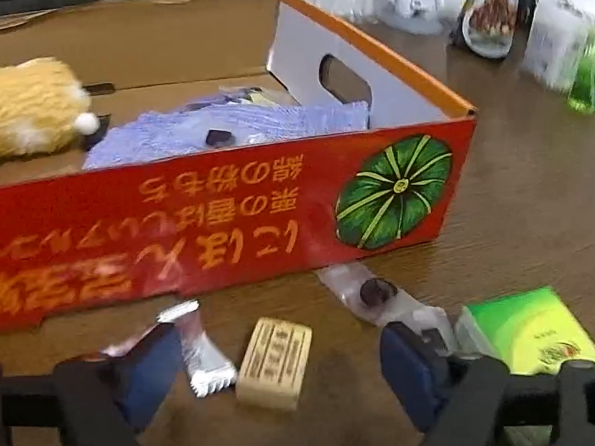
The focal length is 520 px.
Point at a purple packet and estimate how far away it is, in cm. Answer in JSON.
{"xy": [231, 127], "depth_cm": 29.0}
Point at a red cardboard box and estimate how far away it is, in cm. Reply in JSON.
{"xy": [121, 247], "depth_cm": 17.9}
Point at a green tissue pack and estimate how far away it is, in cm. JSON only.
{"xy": [536, 337], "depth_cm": 18.3}
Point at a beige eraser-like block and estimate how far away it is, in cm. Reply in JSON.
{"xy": [275, 362], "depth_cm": 17.6}
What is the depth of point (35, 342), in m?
0.182
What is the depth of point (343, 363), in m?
0.192
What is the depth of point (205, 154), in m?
0.169
